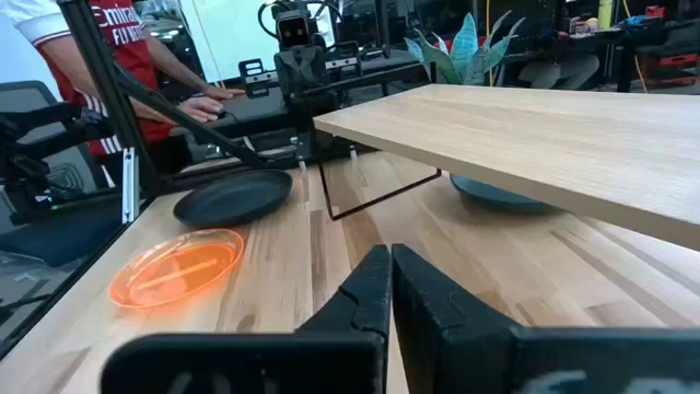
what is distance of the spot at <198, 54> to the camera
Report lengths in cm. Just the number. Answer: 304.6
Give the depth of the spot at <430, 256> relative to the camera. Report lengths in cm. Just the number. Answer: 39.0
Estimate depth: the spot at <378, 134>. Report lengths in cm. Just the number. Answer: 32.6
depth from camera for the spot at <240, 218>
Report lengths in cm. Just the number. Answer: 52.7
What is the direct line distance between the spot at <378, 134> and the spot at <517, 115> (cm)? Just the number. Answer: 12.2
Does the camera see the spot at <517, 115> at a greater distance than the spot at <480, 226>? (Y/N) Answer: N.
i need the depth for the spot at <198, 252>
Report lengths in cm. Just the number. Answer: 47.9
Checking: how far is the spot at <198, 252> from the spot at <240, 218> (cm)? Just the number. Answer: 7.6
